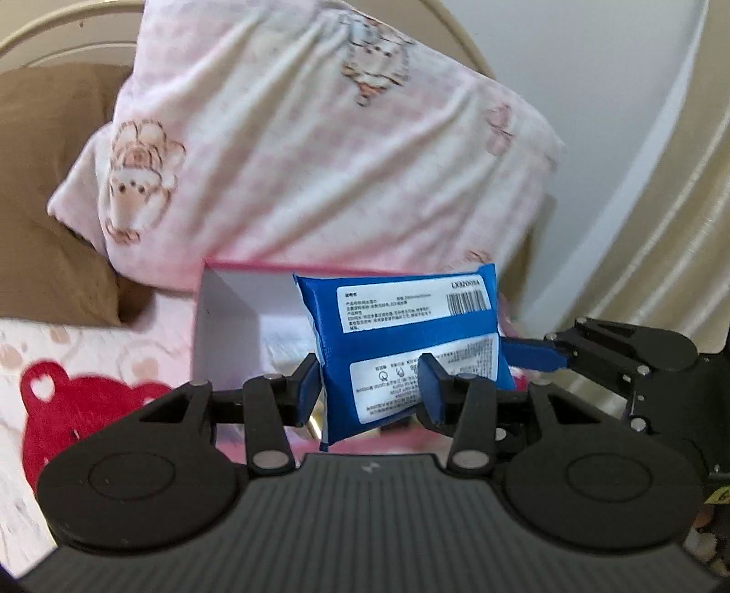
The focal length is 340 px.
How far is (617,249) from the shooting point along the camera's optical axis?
2.080 ft

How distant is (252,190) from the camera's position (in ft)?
1.160

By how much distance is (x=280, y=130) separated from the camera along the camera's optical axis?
329mm

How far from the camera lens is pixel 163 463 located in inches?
2.07

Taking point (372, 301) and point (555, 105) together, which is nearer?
point (372, 301)

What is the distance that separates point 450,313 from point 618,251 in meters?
0.702

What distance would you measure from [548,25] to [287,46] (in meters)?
0.492

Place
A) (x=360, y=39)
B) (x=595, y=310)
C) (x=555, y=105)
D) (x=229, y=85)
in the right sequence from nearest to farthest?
(x=229, y=85) < (x=360, y=39) < (x=555, y=105) < (x=595, y=310)

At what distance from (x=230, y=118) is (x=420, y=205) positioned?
9.96 inches

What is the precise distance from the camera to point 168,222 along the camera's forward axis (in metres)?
0.323

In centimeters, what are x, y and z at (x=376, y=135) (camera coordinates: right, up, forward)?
(0.7, 17.2, 37.0)

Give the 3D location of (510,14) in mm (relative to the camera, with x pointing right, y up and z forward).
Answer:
(237, 456, 405)

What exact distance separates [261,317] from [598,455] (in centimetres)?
43.9

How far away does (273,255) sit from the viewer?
0.405 metres

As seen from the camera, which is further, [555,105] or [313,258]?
[555,105]

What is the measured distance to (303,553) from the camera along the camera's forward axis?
3.8 centimetres

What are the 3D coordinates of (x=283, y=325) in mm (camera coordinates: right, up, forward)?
(-118, -56, 450)

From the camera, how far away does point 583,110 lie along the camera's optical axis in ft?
1.879

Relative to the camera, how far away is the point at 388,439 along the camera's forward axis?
0.296m

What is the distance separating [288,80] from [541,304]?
0.995 metres

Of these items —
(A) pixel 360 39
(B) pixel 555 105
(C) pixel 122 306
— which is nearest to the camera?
(A) pixel 360 39

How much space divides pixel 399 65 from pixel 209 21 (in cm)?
22.1

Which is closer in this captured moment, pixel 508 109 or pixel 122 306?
pixel 122 306
